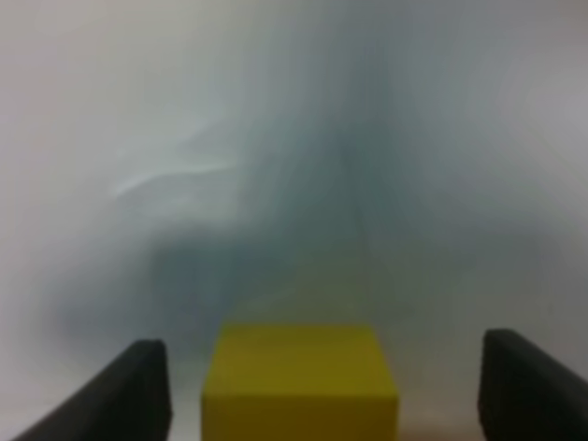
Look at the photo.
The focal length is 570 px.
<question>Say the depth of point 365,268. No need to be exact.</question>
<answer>about 14 cm</answer>
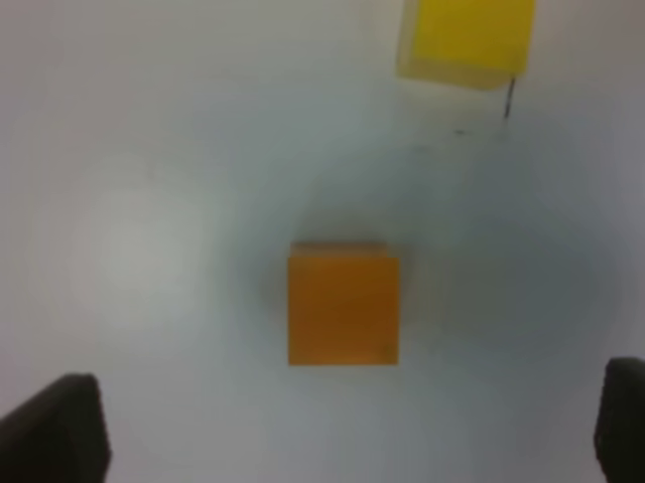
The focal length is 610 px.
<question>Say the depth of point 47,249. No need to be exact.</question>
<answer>about 25 cm</answer>
